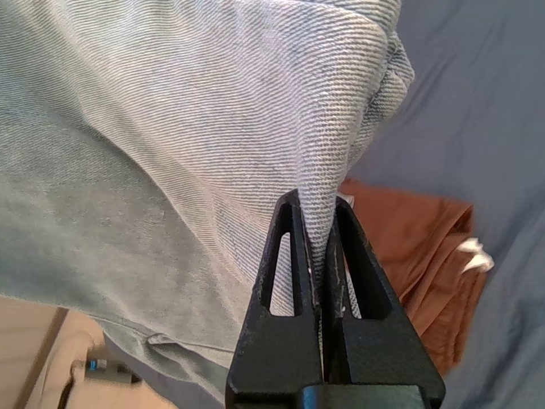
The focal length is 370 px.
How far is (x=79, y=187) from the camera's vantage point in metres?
0.232

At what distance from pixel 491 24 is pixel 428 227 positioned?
26.3 cm

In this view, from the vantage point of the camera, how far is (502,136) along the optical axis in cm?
39.5

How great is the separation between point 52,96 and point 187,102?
0.108 metres

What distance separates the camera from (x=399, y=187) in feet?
1.414

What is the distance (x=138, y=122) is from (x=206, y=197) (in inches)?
2.18

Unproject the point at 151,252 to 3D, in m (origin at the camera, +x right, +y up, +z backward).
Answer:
(-0.079, -0.031, -0.239)

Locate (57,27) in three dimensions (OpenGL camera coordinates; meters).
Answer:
(-0.119, 0.098, -0.203)

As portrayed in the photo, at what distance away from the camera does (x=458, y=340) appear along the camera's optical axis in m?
0.363

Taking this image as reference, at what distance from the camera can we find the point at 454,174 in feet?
1.338

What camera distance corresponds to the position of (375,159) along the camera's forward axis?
45.4cm

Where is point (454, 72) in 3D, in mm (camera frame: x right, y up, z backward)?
(222, 161, -437)

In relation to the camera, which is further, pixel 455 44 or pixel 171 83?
pixel 455 44

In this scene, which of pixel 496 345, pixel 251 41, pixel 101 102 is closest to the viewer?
pixel 251 41

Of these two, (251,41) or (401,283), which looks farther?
(401,283)

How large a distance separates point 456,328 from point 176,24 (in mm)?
369

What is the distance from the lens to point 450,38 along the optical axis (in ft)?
1.474

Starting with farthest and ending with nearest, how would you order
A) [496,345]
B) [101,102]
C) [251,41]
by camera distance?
1. [496,345]
2. [101,102]
3. [251,41]

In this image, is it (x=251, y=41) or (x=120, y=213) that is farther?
(x=120, y=213)

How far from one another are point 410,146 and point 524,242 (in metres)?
0.161

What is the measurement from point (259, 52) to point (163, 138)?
74 millimetres

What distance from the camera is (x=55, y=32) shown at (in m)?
0.205

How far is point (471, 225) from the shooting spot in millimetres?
379
